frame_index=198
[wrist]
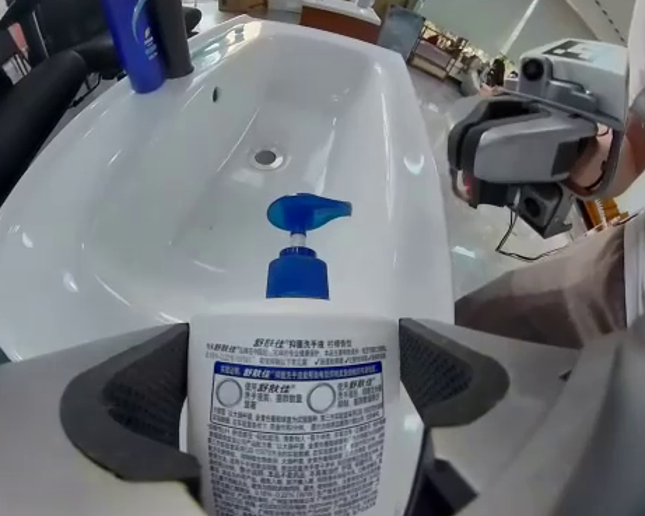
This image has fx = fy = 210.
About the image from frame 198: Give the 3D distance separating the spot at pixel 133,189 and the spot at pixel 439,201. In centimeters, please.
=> Roughly 29.7 centimeters
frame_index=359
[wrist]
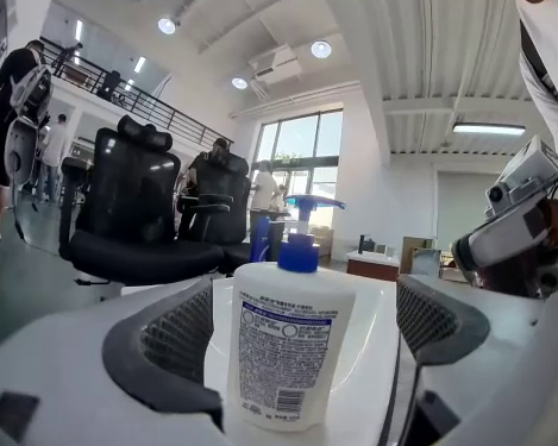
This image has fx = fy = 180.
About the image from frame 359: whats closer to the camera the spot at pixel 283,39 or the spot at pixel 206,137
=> The spot at pixel 283,39
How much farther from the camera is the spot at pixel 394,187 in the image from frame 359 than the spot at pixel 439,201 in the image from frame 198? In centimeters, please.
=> 335.1 centimeters
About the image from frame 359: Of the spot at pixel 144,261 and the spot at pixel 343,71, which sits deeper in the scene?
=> The spot at pixel 343,71
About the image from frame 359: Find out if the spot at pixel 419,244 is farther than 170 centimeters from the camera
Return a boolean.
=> True
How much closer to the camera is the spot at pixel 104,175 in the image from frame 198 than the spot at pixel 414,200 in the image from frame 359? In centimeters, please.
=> 316.5 centimeters
